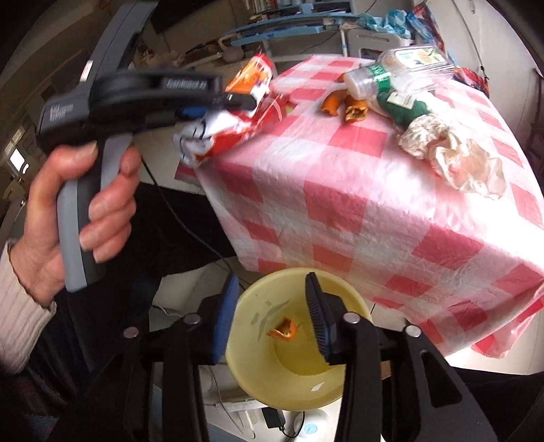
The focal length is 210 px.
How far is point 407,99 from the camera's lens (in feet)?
0.504

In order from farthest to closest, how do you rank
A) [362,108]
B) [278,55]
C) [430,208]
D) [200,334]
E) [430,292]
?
[278,55]
[362,108]
[430,292]
[430,208]
[200,334]

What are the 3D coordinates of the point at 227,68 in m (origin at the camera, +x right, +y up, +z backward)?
(-0.324, 1.180, -1.183)

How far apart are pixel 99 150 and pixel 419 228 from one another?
24.9cm

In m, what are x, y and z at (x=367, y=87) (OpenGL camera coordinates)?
(0.096, 0.141, -0.158)

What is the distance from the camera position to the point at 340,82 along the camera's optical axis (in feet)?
0.920

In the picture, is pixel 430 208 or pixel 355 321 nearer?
pixel 355 321

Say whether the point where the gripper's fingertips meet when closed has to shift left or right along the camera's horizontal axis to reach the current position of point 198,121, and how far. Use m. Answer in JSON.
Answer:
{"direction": "left", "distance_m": 0.058}

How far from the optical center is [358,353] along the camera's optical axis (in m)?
0.057

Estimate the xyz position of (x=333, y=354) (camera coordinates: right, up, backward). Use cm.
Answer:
(2.3, -4.6, -6.4)

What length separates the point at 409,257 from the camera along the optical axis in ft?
0.463

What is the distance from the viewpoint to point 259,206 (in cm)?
21.7

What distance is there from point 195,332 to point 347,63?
54.2cm

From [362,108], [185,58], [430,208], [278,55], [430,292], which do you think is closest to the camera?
[430,208]

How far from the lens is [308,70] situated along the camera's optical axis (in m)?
0.339

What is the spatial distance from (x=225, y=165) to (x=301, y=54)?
1.490 m

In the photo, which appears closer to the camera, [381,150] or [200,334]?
[200,334]

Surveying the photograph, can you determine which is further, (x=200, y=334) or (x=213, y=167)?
(x=213, y=167)

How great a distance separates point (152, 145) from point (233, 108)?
1.782 m

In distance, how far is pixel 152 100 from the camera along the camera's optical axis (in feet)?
0.214

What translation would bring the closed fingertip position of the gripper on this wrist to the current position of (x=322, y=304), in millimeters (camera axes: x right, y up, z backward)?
(22, 1, 39)

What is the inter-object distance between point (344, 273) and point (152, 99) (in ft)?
0.732

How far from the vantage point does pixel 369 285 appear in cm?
20.4

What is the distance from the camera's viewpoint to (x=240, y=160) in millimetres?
200

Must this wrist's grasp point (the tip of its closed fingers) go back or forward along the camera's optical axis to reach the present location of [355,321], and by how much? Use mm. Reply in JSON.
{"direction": "back", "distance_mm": 55}

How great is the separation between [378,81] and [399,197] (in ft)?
0.419

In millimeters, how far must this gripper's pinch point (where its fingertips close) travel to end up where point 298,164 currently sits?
108
